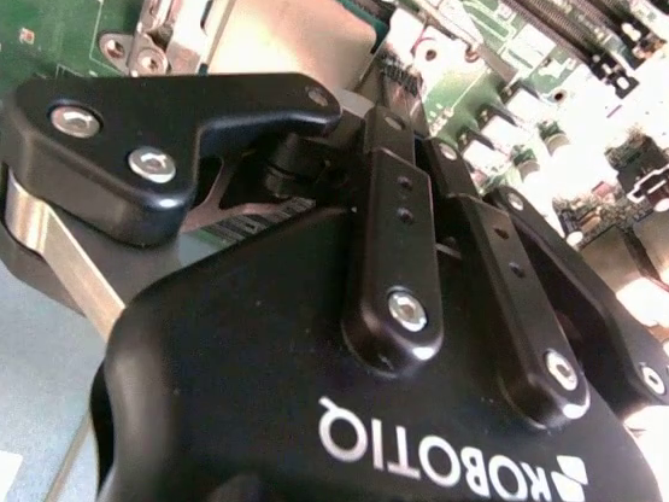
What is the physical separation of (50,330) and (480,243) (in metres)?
0.134

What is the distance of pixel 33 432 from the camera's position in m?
0.130

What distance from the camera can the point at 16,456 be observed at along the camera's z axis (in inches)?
4.90

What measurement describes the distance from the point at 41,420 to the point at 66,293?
7.5cm

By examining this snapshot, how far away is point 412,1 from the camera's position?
132mm

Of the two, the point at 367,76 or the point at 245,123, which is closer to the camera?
the point at 245,123

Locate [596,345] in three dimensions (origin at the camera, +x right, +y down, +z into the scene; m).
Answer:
(0.050, 0.018, 0.091)

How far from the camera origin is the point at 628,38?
0.131 metres

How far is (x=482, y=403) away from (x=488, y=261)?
0.092 feet

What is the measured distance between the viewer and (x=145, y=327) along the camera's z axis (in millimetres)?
55

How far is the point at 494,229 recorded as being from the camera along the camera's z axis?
94 millimetres

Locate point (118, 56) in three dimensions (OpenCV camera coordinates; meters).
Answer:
(-0.068, -0.061, 0.150)

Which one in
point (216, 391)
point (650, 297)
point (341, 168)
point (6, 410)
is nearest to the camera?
point (216, 391)

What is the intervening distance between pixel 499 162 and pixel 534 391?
0.387ft

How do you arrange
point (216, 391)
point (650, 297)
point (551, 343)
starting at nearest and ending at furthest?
point (216, 391) < point (551, 343) < point (650, 297)

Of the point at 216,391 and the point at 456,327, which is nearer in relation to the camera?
the point at 216,391

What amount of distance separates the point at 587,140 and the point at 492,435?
0.132 metres

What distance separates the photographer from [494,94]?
15.1cm

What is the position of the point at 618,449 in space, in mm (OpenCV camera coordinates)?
(43, 30, 71)

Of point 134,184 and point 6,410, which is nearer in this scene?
point 134,184

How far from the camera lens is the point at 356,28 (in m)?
0.132

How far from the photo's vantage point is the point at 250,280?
65 millimetres

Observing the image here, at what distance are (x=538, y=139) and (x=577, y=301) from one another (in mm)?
81
